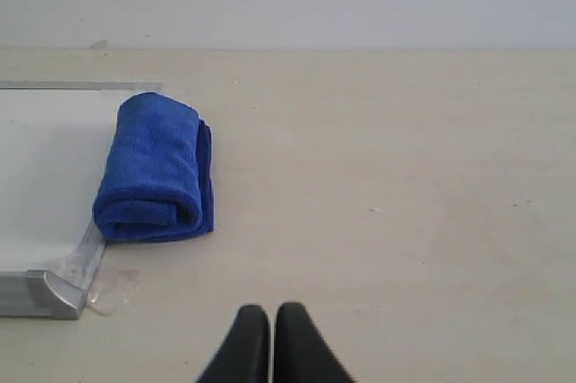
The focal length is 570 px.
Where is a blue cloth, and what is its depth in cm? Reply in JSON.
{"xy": [155, 195], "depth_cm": 37.5}
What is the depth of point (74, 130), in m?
0.509
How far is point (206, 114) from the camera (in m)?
0.540
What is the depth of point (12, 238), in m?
0.395
